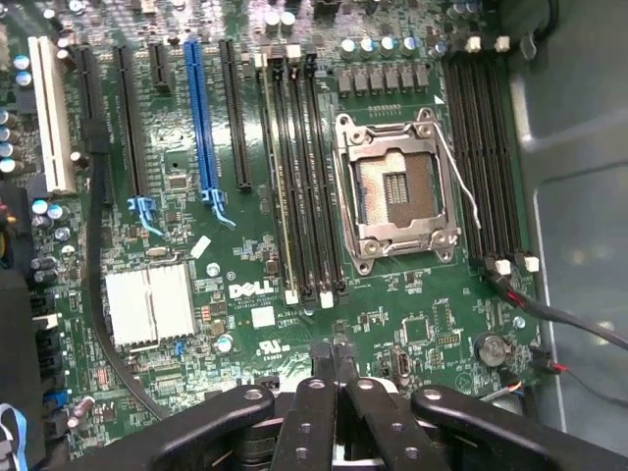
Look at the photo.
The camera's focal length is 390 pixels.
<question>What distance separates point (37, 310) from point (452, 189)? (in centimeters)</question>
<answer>26.3 cm.</answer>
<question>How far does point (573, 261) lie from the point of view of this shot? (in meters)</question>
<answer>0.233 m.</answer>
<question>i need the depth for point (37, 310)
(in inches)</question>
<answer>8.6 in.</answer>
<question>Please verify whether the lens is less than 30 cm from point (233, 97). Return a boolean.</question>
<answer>True</answer>
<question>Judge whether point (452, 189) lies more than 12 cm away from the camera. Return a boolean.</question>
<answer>True</answer>
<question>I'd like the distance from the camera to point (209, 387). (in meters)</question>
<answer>0.232 m.</answer>
